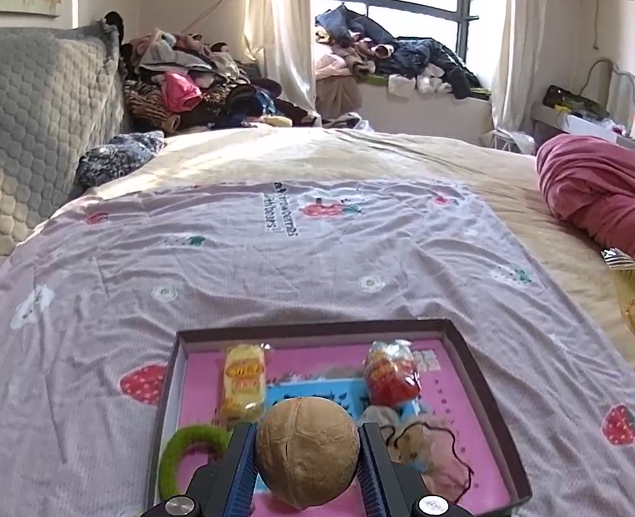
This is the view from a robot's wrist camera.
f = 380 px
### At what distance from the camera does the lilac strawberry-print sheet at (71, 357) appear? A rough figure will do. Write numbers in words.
Thirty-seven centimetres.

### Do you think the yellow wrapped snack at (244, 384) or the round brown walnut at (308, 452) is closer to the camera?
The round brown walnut.

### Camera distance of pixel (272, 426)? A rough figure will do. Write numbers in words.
Ten centimetres.

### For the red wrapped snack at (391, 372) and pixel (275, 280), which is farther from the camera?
Pixel (275, 280).

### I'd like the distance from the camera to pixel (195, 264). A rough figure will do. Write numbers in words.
Fifty-three centimetres.

